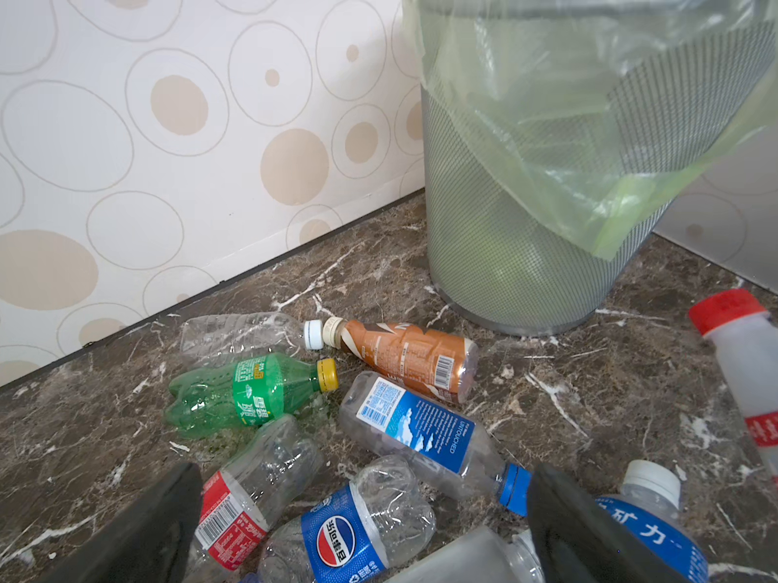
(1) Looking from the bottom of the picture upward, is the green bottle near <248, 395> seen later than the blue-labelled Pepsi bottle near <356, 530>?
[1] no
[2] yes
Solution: [2]
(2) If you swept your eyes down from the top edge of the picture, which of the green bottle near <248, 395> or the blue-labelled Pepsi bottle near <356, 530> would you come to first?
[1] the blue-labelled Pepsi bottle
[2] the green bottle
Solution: [2]
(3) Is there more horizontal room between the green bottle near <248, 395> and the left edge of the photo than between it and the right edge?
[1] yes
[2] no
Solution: [2]
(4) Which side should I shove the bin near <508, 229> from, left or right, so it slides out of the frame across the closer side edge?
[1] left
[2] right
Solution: [1]
